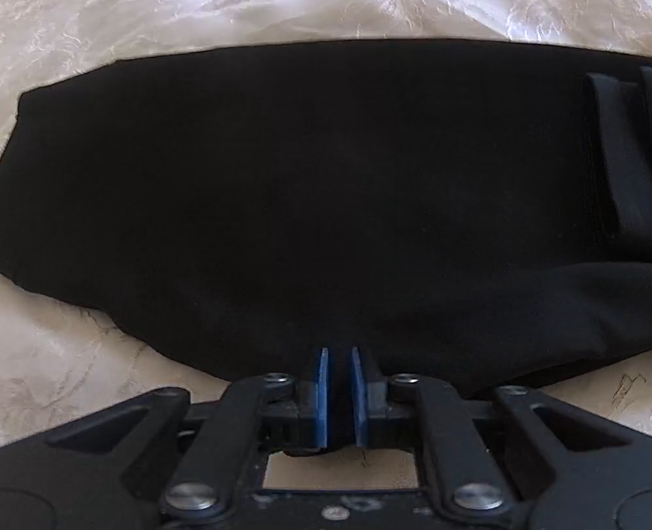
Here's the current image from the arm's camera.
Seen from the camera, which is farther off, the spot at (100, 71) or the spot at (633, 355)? The spot at (100, 71).
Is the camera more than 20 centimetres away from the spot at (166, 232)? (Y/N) Y.
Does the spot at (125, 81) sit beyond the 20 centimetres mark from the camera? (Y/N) Y.
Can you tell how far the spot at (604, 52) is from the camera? 20.7 centimetres.
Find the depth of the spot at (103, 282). 24.5 centimetres.
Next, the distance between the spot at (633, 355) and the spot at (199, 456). 16.2 centimetres.
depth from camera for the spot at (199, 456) 6.7 centimetres.
